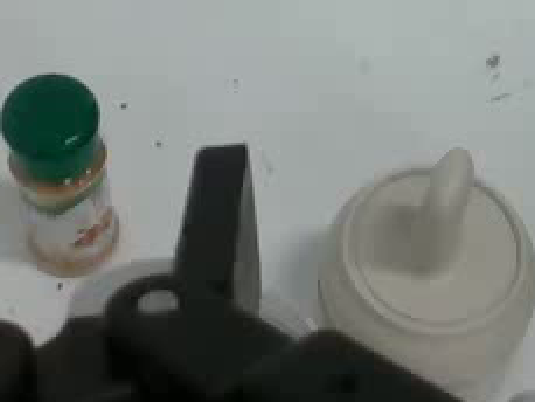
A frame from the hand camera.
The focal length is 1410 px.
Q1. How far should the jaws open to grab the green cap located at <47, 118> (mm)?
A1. 35 millimetres

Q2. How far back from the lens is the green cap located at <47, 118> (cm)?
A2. 52.2 centimetres

